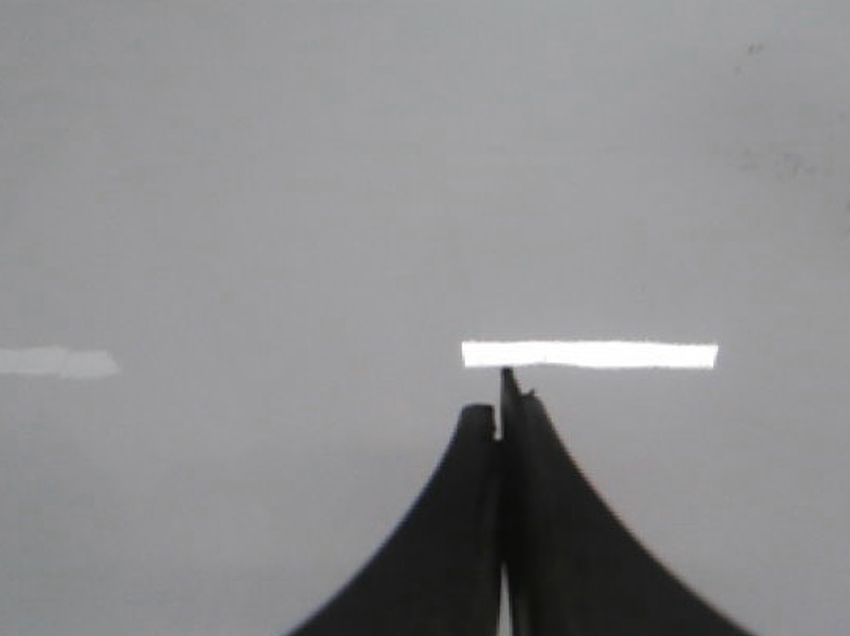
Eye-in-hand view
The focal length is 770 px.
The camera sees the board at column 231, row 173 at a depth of 38.3 centimeters.
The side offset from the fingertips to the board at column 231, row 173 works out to 13.3 centimeters left.
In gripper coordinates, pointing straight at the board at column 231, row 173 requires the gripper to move down.
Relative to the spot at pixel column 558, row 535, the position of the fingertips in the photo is higher.
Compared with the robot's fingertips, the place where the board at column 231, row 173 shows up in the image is higher.
